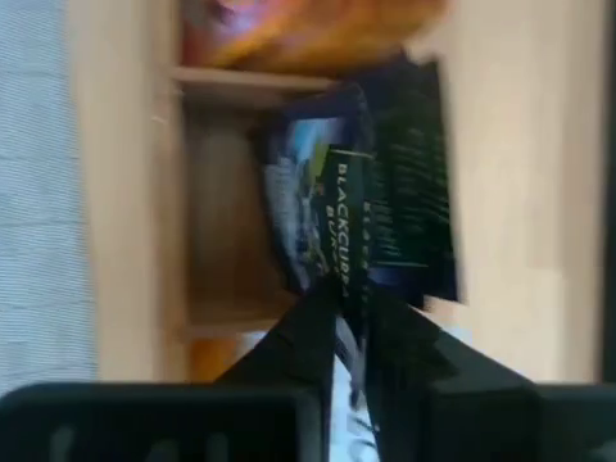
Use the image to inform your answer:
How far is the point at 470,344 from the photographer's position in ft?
0.694

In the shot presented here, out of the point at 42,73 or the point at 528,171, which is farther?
the point at 528,171

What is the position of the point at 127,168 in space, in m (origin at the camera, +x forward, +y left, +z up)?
(0.157, 0.069, 0.024)

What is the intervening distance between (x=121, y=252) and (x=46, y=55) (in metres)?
0.076

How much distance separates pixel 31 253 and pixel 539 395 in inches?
6.40

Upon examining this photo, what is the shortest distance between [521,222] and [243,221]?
15.2 centimetres

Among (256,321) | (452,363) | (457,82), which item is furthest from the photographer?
(457,82)

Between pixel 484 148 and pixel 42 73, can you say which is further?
pixel 484 148

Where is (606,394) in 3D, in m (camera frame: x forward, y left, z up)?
(0.036, -0.026, -0.014)

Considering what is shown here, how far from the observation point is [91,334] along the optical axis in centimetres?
15.4

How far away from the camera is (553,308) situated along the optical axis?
0.753ft

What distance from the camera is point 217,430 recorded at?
0.035m

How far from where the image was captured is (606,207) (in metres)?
0.238

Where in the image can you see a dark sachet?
(362, 193)

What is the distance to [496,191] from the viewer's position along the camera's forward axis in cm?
21.5

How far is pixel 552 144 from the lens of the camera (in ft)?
0.743

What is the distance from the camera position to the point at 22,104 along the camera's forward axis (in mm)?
145

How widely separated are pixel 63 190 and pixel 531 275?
0.224 metres
